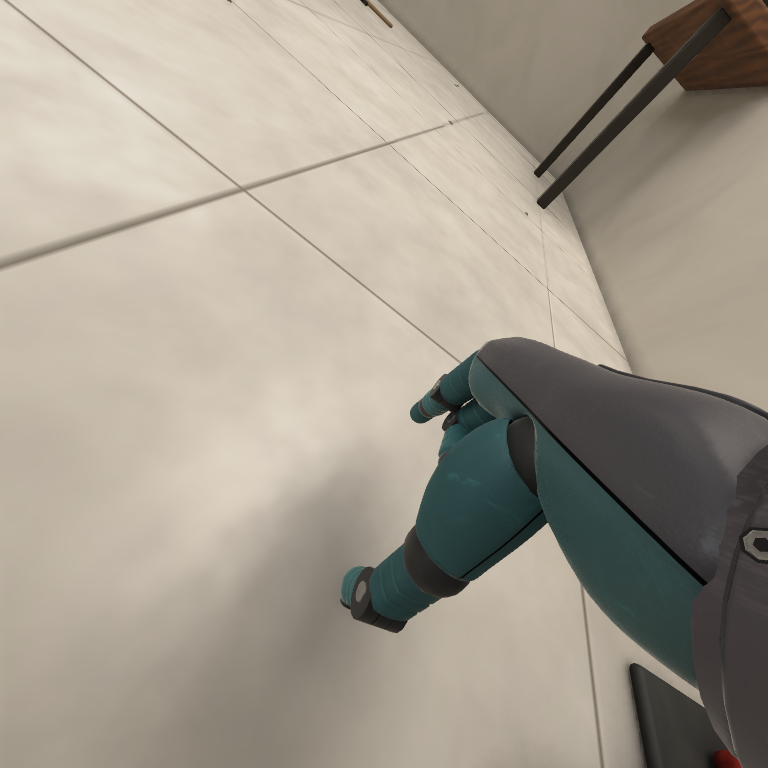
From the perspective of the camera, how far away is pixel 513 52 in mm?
2256

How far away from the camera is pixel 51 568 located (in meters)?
0.133

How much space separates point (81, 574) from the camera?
0.136 meters

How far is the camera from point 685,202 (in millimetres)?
1028

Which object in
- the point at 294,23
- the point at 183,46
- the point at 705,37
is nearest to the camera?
the point at 183,46

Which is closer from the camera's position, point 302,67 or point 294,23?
point 302,67

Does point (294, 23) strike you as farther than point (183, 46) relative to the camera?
Yes

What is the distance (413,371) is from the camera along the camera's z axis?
0.329 m

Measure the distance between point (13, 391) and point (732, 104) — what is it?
206.6 centimetres

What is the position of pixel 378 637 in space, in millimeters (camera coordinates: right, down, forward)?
(-3, 151, 185)

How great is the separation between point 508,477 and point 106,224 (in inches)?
12.27

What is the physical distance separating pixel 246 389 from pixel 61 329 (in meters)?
0.104

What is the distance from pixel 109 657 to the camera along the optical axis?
0.423 feet

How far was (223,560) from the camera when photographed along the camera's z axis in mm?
165

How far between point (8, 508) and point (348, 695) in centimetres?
18.4

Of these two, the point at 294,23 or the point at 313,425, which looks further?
the point at 294,23

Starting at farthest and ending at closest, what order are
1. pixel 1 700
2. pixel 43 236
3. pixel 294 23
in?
1. pixel 294 23
2. pixel 43 236
3. pixel 1 700

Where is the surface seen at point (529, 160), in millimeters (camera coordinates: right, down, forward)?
(1047, -1609, 2237)

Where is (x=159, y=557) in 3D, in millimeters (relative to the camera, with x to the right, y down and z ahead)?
(-110, 85, 152)

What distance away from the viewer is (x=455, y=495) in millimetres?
82

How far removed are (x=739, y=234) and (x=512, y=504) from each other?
1.173 m

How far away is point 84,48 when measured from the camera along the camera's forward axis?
31.3 cm

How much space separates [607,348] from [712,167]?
0.848 metres
